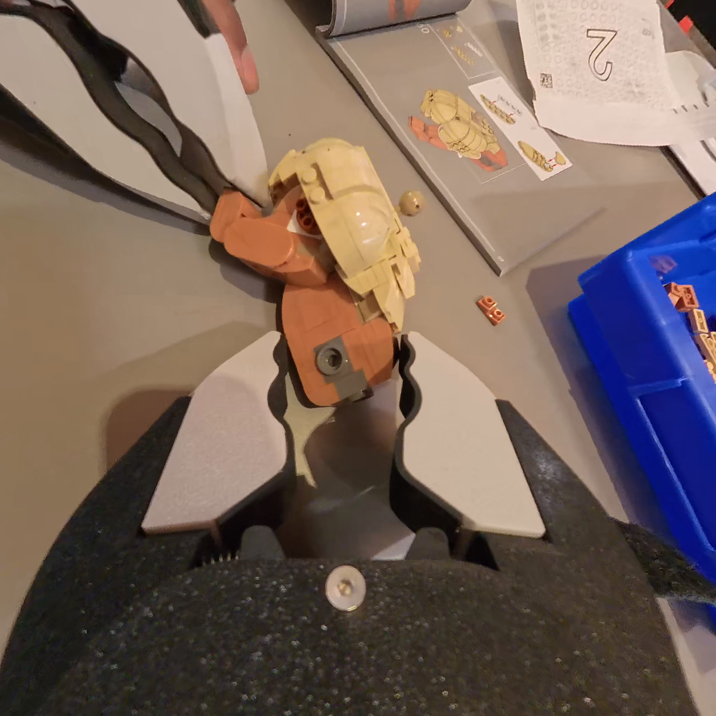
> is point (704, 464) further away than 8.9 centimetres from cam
yep
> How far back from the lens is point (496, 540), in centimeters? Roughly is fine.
approximately 6 centimetres
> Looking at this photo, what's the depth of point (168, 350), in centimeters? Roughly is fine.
approximately 14 centimetres
